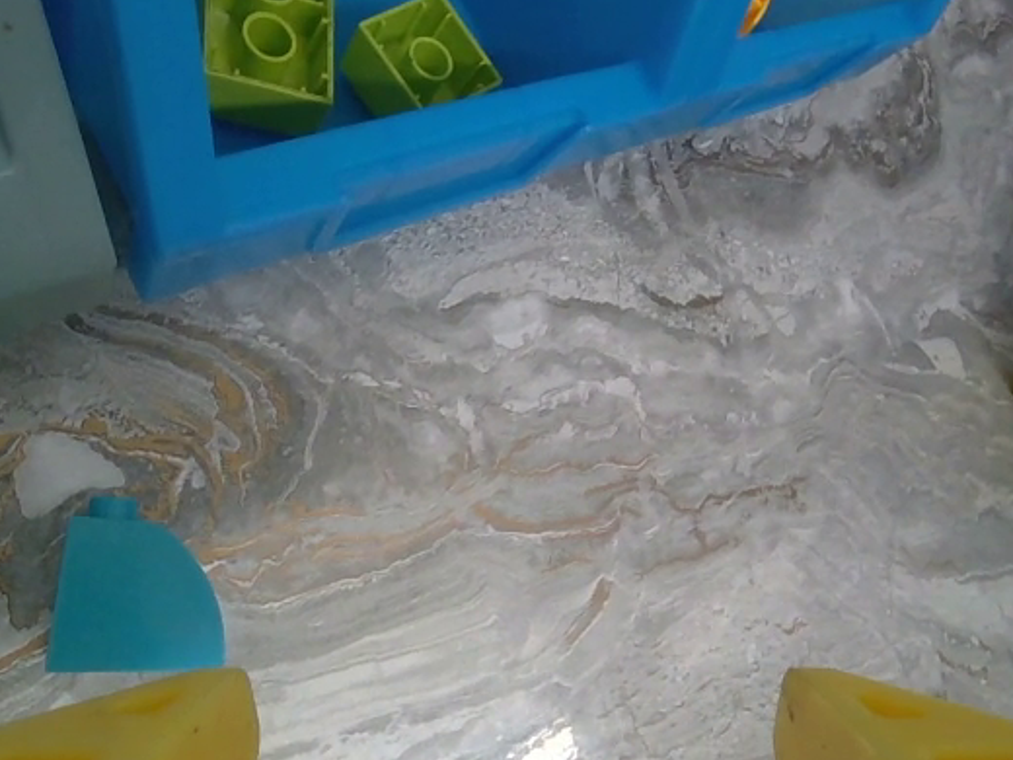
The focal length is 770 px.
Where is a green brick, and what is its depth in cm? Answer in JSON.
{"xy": [413, 57], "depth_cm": 21.6}
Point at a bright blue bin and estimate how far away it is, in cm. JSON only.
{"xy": [618, 51], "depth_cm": 21.1}
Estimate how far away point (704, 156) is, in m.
0.30
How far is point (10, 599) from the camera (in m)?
0.16
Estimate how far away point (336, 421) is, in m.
0.21
